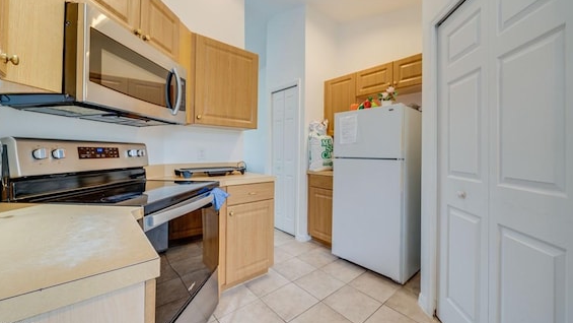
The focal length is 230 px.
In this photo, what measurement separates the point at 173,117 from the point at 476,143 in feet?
5.74

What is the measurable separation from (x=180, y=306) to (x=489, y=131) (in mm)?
1649

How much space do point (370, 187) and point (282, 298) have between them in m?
1.13

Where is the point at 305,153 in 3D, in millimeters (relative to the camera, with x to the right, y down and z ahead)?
(246, -96, 2814)

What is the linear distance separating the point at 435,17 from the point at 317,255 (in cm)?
226

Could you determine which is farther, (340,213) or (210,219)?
(340,213)

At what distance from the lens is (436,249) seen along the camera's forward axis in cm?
148

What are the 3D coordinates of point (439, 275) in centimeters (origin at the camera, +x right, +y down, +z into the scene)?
(98, 73, 145)

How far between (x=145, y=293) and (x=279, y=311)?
132 centimetres

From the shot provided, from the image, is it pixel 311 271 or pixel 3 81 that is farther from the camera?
pixel 311 271

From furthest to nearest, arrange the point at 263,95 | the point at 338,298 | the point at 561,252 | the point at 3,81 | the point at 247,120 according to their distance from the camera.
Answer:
the point at 263,95
the point at 247,120
the point at 338,298
the point at 3,81
the point at 561,252

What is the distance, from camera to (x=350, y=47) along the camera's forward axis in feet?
10.2

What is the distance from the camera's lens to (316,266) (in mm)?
2223

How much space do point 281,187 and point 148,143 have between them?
173cm

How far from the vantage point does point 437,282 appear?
1.49m

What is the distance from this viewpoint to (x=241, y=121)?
2.08m

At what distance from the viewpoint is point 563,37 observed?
2.40ft

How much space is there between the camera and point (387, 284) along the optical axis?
1.89 metres

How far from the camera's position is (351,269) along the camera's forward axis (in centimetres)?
216

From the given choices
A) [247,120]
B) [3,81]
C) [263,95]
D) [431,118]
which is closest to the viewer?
[3,81]

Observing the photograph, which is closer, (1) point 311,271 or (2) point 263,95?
(1) point 311,271

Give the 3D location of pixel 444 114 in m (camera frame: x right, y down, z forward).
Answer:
(0.98, -0.29, 1.37)

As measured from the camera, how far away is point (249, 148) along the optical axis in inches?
207
